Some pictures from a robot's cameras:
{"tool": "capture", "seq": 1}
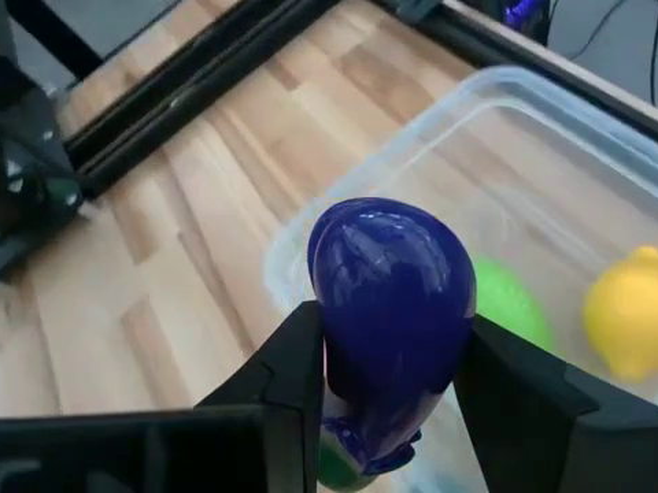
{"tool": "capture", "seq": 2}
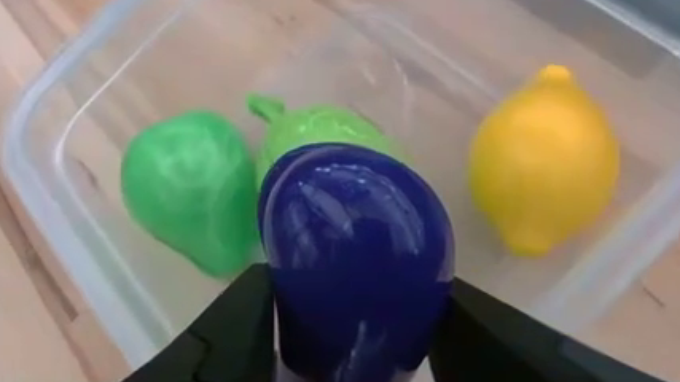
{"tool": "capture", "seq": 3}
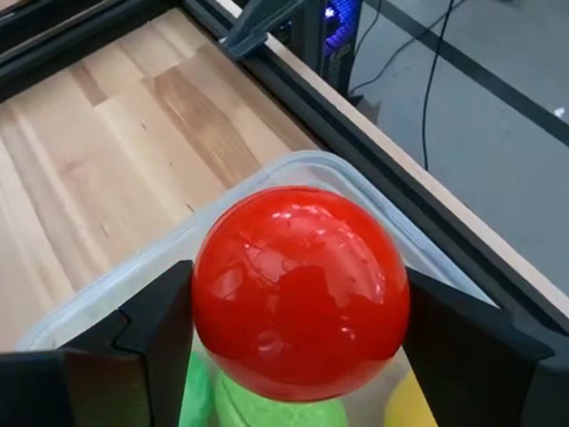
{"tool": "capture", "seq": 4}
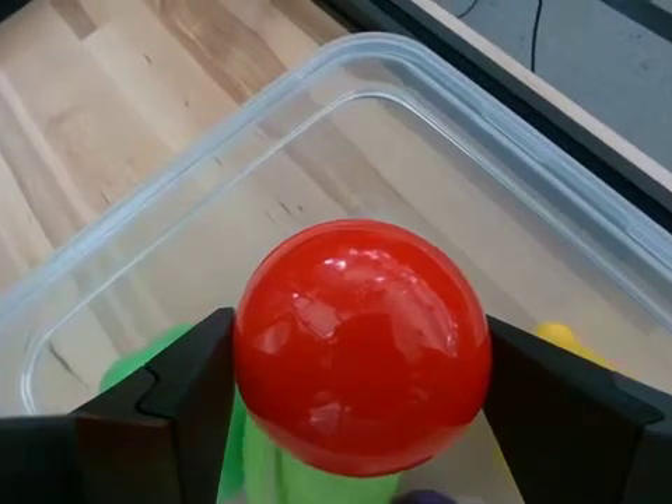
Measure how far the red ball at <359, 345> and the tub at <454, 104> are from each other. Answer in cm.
9.2 cm

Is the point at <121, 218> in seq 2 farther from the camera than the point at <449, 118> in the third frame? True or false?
false

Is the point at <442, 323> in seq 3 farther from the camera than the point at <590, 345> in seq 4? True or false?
false

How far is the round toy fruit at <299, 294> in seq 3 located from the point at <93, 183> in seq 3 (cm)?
22.8 cm

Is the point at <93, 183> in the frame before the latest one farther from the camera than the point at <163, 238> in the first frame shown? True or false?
false

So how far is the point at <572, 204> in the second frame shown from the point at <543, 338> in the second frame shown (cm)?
8.9 cm

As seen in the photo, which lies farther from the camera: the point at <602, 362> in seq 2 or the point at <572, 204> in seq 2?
the point at <572, 204> in seq 2

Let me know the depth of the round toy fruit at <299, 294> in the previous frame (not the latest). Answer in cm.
7.9 cm

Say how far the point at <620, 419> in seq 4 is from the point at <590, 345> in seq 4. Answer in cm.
12.0 cm

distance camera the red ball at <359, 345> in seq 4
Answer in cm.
8.0 cm

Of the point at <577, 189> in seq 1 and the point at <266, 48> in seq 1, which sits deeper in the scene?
the point at <266, 48> in seq 1

